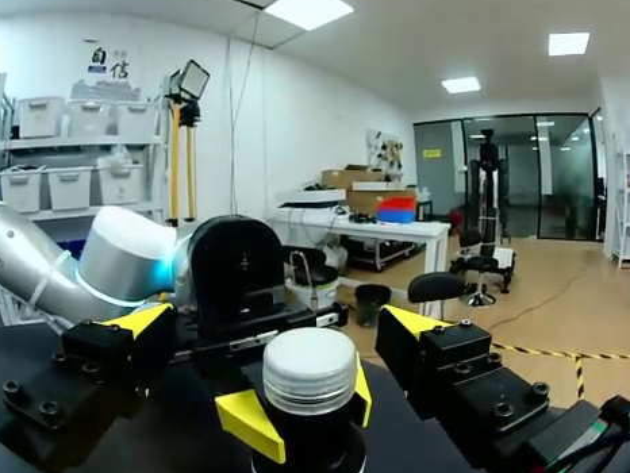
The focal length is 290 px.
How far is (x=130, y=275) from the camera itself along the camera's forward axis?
9.95 inches

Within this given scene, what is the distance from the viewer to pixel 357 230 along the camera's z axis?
1.772m

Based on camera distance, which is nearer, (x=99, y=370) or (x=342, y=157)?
(x=99, y=370)

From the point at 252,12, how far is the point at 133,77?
104.2 cm

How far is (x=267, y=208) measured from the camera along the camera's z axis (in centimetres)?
242.4

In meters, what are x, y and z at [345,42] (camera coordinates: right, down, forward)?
(0.341, -1.808, 2.229)

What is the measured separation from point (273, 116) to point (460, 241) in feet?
6.255

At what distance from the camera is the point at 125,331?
71 millimetres

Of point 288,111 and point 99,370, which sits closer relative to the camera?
point 99,370

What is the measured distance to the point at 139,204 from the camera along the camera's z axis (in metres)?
1.370

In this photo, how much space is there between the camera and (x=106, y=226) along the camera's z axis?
24.2cm

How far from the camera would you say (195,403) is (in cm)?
30.3

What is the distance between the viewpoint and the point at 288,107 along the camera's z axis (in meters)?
2.471

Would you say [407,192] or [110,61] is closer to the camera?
[110,61]

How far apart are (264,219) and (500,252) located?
2.124 metres

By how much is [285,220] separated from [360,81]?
7.223ft

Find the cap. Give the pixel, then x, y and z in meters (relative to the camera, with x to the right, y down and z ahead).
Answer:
(310,366), at (-0.001, 0.047, 0.095)

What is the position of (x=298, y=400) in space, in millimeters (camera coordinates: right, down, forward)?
(-5, 60, 92)
